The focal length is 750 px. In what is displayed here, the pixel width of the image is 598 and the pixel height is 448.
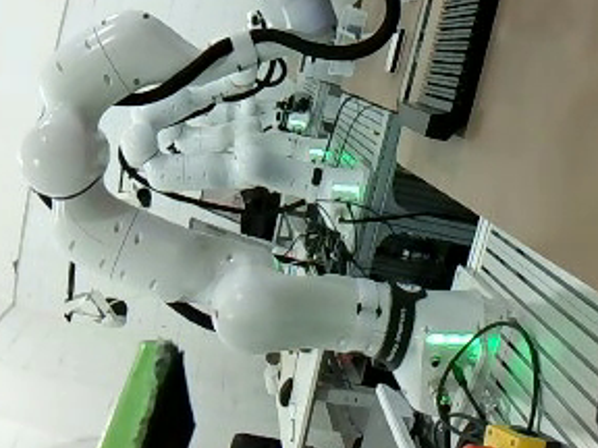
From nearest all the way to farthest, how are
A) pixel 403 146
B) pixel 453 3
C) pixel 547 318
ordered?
pixel 547 318
pixel 453 3
pixel 403 146

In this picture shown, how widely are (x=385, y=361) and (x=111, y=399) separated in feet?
12.780

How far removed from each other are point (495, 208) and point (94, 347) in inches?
193.52

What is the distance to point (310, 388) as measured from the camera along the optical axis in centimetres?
228.8

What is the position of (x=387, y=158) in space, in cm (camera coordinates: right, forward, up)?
(25.3, 213.4, 18.7)

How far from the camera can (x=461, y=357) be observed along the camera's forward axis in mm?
1028

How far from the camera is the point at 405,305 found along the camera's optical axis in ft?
3.451

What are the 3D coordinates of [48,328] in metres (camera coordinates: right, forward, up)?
(-1.874, 5.373, -0.805)

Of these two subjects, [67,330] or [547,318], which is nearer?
[547,318]

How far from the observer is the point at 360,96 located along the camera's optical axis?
8.508 ft

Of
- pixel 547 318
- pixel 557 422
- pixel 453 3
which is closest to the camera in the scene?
pixel 557 422

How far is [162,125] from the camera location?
2.188 metres

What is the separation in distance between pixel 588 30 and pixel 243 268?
57.5 centimetres

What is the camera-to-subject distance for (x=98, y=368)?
16.388 ft

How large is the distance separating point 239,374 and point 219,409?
1.537 ft

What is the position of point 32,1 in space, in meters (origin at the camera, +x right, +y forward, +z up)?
(-1.964, 5.028, 1.567)

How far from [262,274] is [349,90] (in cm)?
194.2

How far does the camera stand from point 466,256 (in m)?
2.450

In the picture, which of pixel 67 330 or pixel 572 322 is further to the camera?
pixel 67 330

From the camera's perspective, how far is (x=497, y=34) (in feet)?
2.740

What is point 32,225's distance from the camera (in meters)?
5.458

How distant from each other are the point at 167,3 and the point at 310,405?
146.69 inches

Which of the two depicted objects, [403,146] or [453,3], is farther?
[403,146]
